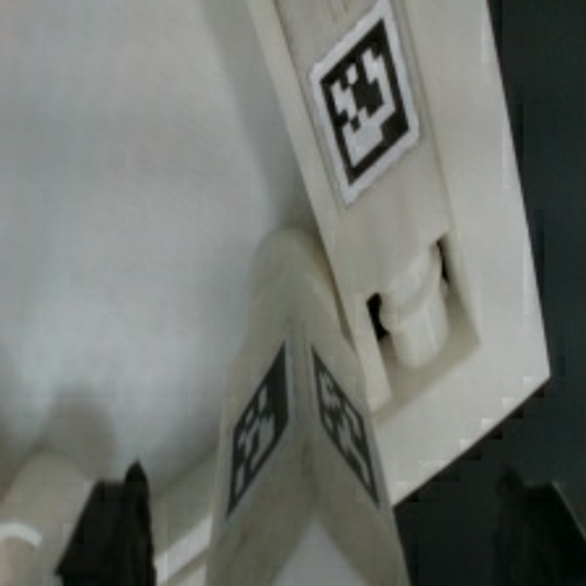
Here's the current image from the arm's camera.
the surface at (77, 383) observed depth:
16 centimeters.
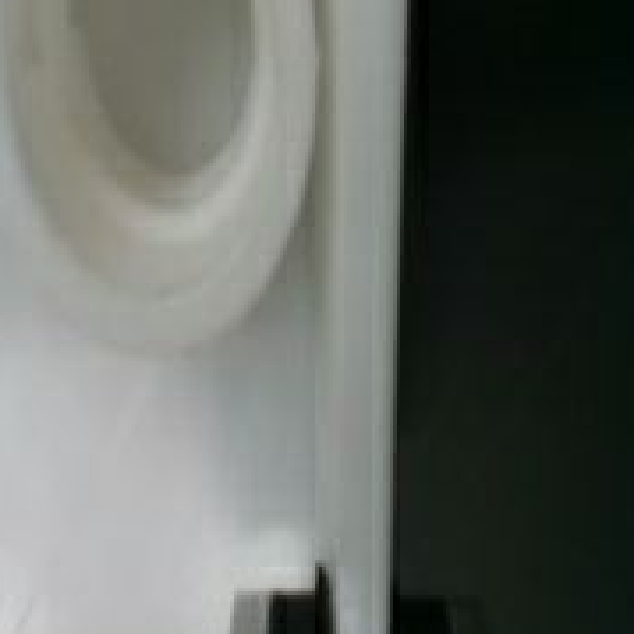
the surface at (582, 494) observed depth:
11 centimeters.
